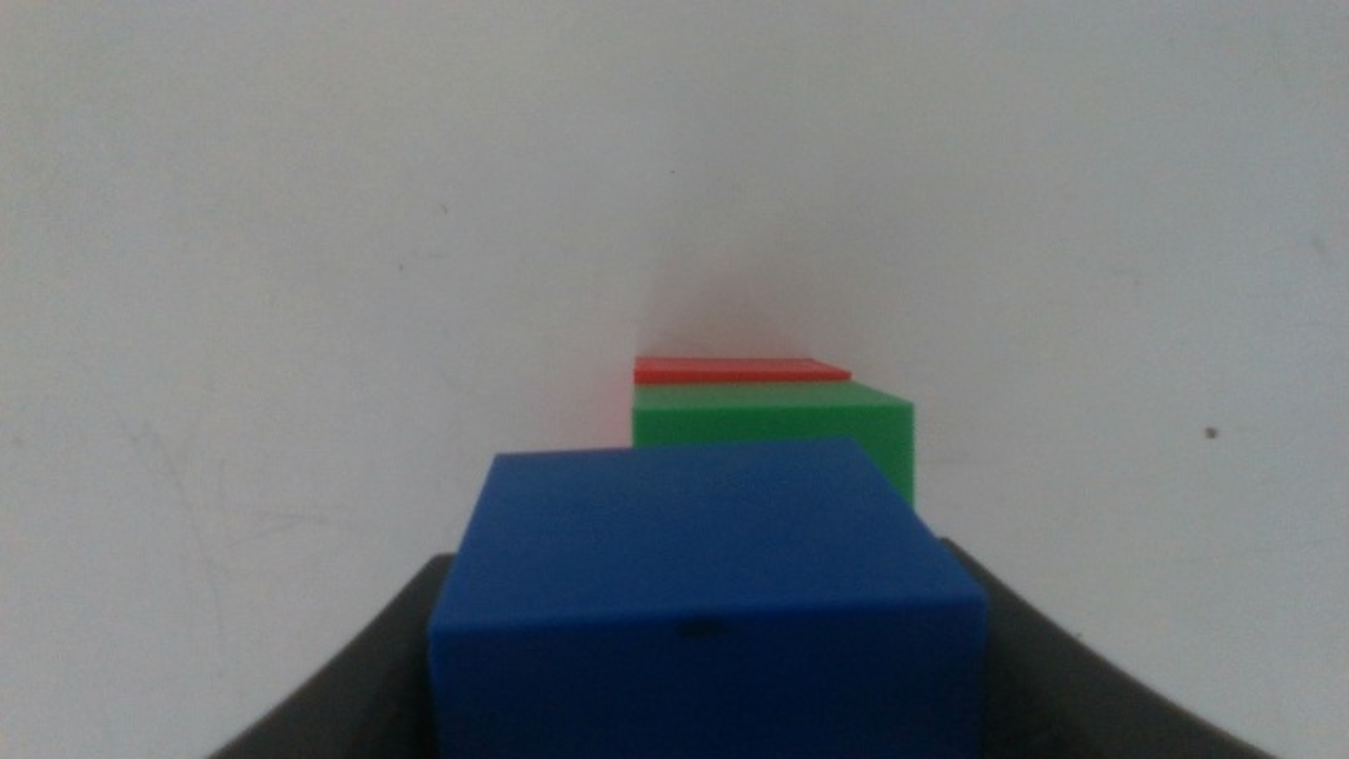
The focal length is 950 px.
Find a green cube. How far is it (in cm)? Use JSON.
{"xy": [747, 410], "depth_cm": 18.4}
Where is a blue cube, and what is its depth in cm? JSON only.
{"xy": [709, 601], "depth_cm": 9.1}
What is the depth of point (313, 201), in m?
0.257
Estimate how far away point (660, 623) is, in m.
0.090
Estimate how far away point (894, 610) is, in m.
0.094
